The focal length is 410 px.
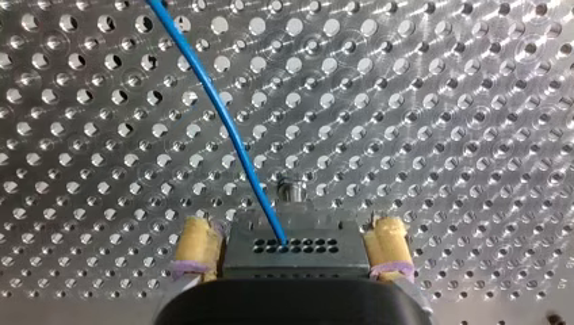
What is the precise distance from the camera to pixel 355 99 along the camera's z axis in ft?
0.792

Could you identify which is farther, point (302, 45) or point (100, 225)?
point (100, 225)

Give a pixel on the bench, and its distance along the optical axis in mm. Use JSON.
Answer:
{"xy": [439, 136], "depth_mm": 253}

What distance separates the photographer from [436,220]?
11.11 inches

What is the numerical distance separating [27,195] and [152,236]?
0.266ft

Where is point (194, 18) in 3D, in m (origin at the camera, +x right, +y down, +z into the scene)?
(-0.050, -0.083, 0.217)

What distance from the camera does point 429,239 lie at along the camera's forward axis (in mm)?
291

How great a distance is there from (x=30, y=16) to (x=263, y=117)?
13.4 centimetres

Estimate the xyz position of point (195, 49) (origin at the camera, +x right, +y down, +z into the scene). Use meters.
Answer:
(-0.051, -0.068, 0.225)

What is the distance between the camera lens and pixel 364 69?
23.3 cm

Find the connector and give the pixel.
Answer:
(294, 247)

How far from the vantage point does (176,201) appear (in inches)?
10.57

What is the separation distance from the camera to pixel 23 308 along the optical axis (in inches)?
11.98

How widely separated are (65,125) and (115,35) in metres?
0.064

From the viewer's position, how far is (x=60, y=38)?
221mm

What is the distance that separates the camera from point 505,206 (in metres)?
0.278
